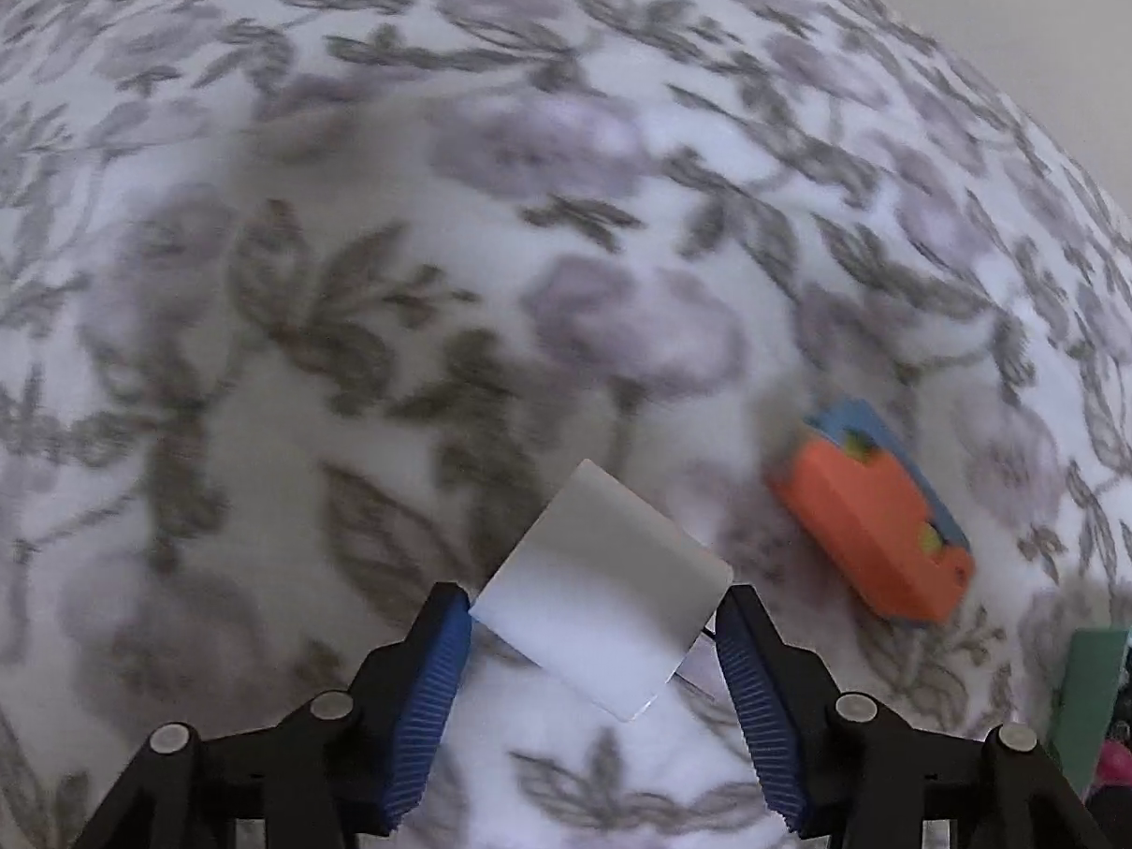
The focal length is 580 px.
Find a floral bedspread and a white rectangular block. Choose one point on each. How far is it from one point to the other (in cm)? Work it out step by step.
Floral bedspread: pixel (390, 207), depth ≈ 15.8 cm
White rectangular block: pixel (605, 591), depth ≈ 11.3 cm
Gap across the image ≈ 12.0 cm
Depth gap = 15.8 - 11.3 = 4.5 cm
Straight-line distance = √(gap across the image² + depth gap²) = √(12.0² + 4.5²) = 12.8 cm
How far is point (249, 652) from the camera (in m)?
0.122
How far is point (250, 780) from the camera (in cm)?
6.2
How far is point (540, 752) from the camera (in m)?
0.130
